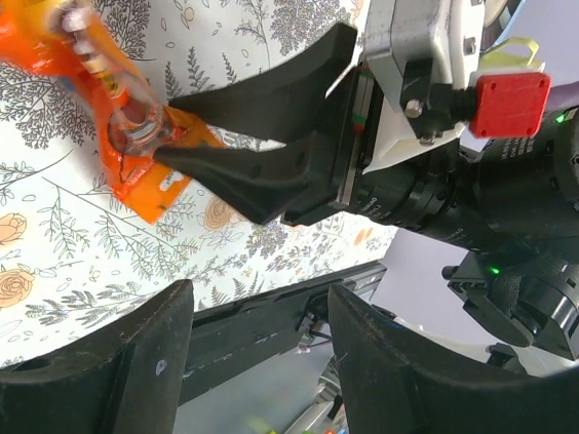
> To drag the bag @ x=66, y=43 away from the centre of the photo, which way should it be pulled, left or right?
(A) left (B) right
A
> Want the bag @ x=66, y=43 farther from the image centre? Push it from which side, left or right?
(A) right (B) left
A
